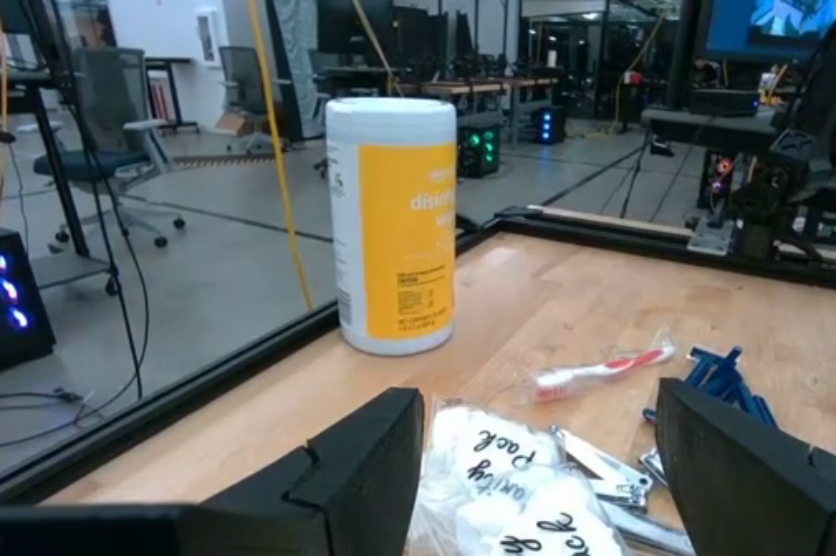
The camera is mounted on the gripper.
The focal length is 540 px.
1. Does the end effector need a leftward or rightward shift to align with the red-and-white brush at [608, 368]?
right
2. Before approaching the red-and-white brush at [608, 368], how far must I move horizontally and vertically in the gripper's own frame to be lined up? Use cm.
right: 9.5cm and down: 16.1cm
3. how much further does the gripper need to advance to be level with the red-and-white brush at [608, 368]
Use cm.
33.1cm
